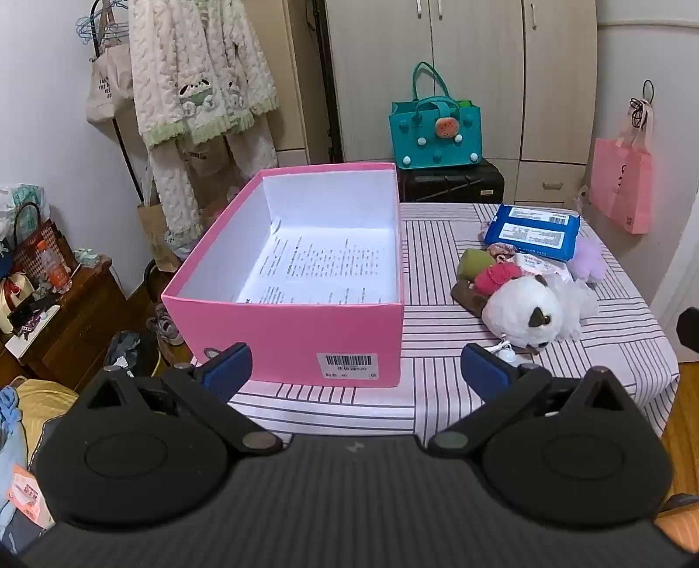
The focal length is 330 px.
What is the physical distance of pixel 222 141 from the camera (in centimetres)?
124.4

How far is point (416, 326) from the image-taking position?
13.73 inches

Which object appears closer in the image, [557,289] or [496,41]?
[557,289]

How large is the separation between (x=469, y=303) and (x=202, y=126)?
88.6 cm

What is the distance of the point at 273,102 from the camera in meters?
1.047

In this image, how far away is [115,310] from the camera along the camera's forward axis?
2.805ft

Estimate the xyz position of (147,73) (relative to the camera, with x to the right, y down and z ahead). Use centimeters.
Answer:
(-54.7, -52.4, 62.2)

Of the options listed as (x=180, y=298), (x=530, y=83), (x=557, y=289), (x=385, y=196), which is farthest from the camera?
(x=530, y=83)

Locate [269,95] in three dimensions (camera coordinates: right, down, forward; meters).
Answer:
(-0.299, -0.626, 1.025)

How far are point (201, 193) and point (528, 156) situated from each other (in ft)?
4.715

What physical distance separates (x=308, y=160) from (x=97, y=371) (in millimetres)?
1153

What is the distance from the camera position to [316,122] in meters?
1.300

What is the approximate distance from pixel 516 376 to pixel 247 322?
7.96 inches

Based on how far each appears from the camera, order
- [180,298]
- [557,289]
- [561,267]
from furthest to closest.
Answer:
1. [561,267]
2. [557,289]
3. [180,298]

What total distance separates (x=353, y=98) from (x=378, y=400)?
1.057m

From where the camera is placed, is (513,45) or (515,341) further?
(513,45)

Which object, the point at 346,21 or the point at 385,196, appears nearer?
the point at 385,196

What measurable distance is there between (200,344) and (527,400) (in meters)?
0.277

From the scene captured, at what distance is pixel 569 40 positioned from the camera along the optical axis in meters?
0.784

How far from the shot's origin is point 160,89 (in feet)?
2.174

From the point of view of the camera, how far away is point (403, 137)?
0.957m

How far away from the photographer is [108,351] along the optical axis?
77.9cm

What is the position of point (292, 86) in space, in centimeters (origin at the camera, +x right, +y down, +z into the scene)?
(-23.8, -72.0, 112.3)
